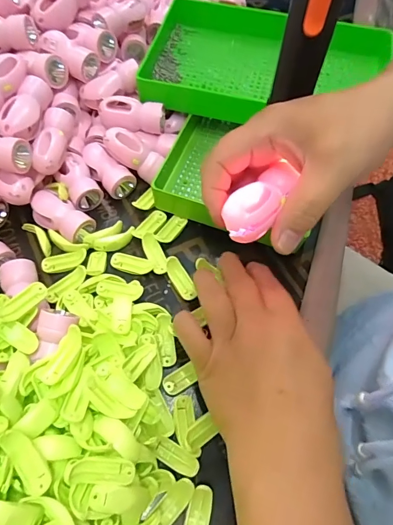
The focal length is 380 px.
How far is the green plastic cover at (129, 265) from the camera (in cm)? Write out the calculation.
Edges: (110, 259), (152, 270)
Real size ≈ 4.0 cm
Size in pixels = sqrt((152 - 110)^2 + (270 - 259)^2) = 43 px
Distance = focal length * real size / size in pixels = 380 * 4.0 / 43 = 35.3 cm
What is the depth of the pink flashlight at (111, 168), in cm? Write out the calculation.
Edges: (84, 146), (130, 193)
Real size ≈ 6.6 cm
Size in pixels = sqrt((130 - 84)^2 + (193 - 146)^2) = 66 px
Distance = focal length * real size / size in pixels = 380 * 6.6 / 66 = 38.0 cm
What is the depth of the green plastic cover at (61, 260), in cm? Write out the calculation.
Edges: (41, 268), (86, 256)
Real size ≈ 4.2 cm
Size in pixels = sqrt((86 - 41)^2 + (268 - 256)^2) = 47 px
Distance = focal length * real size / size in pixels = 380 * 4.2 / 47 = 34.0 cm
